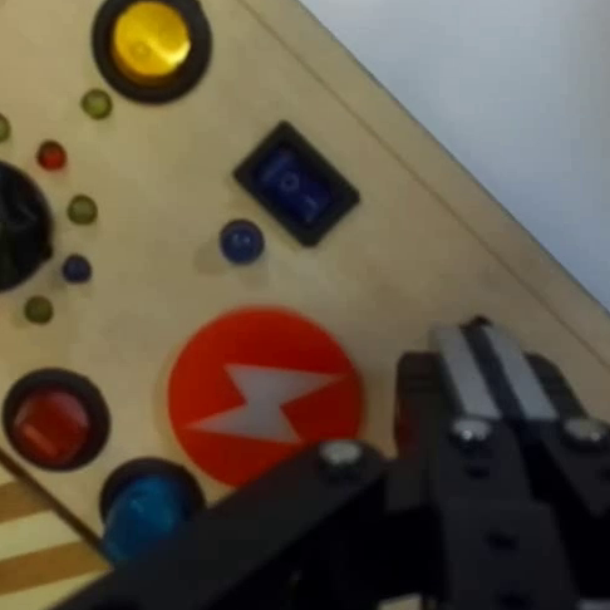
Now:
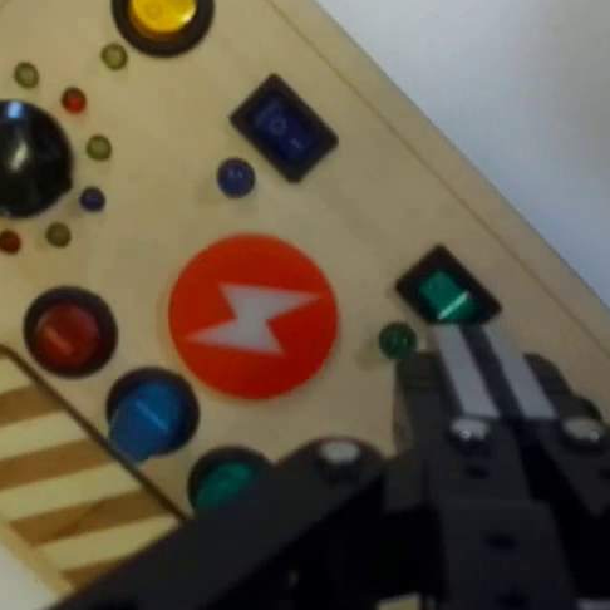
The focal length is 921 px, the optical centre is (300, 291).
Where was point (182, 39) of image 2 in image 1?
[175, 83]
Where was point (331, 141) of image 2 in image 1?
[352, 198]
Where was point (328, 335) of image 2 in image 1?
[352, 421]
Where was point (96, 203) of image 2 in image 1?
[80, 274]
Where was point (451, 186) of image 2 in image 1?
[493, 247]
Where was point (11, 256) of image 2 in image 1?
out of view
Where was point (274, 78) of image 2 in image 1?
[284, 126]
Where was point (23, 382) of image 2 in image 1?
[4, 477]
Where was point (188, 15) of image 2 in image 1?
[182, 55]
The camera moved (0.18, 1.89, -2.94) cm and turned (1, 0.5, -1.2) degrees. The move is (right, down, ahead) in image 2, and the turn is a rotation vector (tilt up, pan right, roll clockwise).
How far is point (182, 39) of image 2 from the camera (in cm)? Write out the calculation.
Same point in image 1: (175, 83)
Lens distortion: small
Without the rotation = (175, 83) rotated by (-1, -0.5, 1.2) degrees = (172, 97)
Shift in y = 97 − 39 = 58 px
Pixels from centre = 97 − 291 = -194 px
Depth = (focal length × move down − pixels from centre × move ahead) / shift = (921 × 1.89 − (-194) × (-2.94)) / 58 = (1740.69 − 570.36) / 58 = 1170.33 / 58 = 20.2 cm
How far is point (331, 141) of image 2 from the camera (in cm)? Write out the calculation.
Same point in image 1: (352, 198)
Lens distortion: small
Without the rotation = (352, 198) rotated by (-1, -0.5, 1.2) degrees = (346, 215)
Shift in y = 215 − 141 = 74 px
Pixels from centre = 215 − 291 = -76 px
Depth = (focal length × move down − pixels from centre × move ahead) / shift = (921 × 1.89 − (-76) × (-2.94)) / 74 = (1740.69 − 223.44) / 74 = 1517.25 / 74 = 20.5 cm
